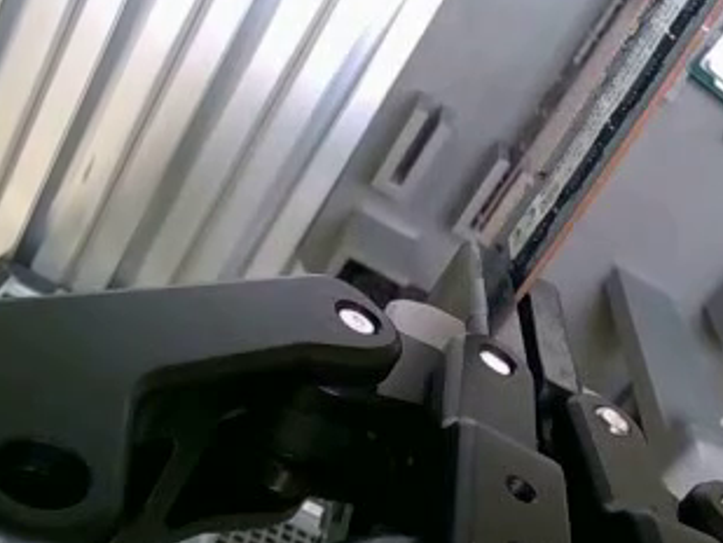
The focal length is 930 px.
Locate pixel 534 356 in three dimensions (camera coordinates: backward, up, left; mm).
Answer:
(-130, -12, -25)

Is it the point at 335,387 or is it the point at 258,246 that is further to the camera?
the point at 258,246

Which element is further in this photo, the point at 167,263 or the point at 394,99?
the point at 167,263

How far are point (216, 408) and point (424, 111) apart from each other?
0.280m

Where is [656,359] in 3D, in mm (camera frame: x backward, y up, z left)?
(-321, -31, -105)

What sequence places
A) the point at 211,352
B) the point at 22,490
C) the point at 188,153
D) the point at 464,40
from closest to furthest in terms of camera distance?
the point at 22,490 → the point at 211,352 → the point at 464,40 → the point at 188,153

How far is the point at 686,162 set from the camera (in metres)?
0.361

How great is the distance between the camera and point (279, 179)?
38.9 cm

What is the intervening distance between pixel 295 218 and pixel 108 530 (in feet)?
1.083

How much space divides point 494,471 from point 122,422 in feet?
0.116

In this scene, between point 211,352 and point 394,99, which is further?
point 394,99

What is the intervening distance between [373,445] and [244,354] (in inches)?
0.87

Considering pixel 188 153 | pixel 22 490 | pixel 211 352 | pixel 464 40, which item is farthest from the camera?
pixel 188 153

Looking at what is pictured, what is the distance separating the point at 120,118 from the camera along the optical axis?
386 mm

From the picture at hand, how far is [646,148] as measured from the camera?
0.361 m

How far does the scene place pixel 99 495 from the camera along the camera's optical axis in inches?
2.72

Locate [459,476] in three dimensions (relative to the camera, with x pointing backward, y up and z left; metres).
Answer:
(-0.087, -0.020, -0.009)

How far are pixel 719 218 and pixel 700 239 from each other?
0.038 feet

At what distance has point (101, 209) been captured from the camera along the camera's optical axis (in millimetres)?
405

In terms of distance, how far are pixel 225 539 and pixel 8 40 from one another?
0.689 feet

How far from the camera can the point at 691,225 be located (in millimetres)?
372

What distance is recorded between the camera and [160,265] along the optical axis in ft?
1.356

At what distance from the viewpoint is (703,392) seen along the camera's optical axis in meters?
0.320
